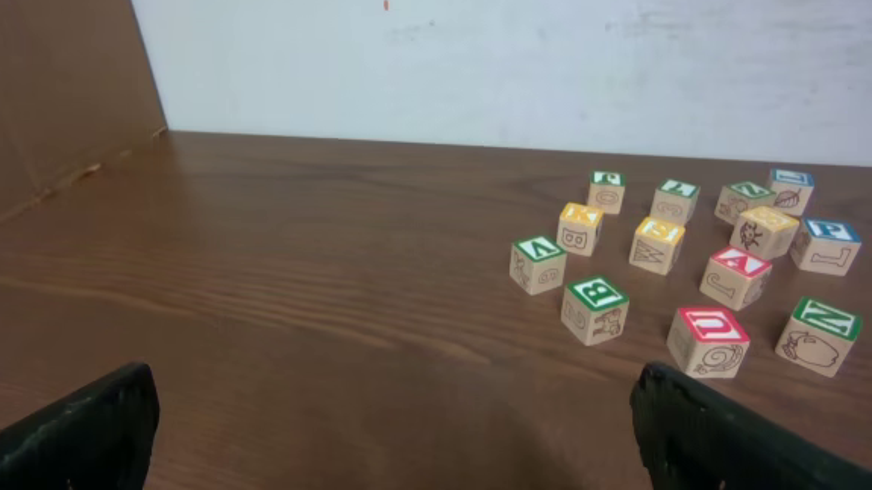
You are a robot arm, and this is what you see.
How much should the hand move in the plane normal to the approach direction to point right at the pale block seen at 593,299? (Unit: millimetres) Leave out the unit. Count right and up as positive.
(132, -115)
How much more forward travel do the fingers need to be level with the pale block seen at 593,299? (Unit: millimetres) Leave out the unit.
192
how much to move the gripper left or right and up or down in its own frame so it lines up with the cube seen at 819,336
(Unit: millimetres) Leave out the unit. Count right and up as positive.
(252, -116)
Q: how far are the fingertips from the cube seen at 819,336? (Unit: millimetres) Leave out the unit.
318
